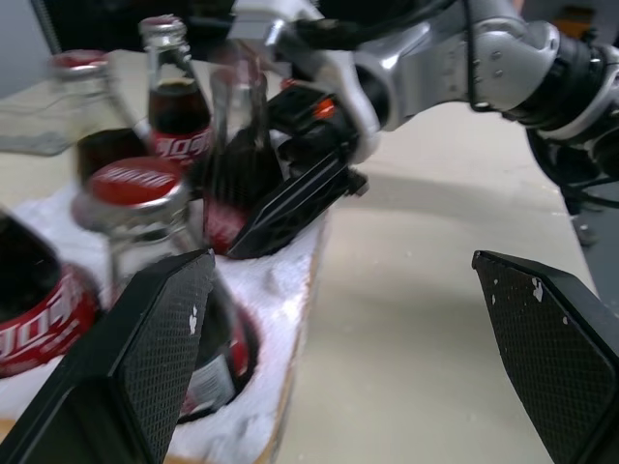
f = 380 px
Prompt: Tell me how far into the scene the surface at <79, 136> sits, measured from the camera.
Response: Approximately 0.209 m

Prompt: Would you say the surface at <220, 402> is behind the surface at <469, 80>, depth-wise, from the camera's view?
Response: No

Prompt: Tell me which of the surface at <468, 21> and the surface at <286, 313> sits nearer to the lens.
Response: The surface at <286, 313>

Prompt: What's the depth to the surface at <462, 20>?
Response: Approximately 0.227 m

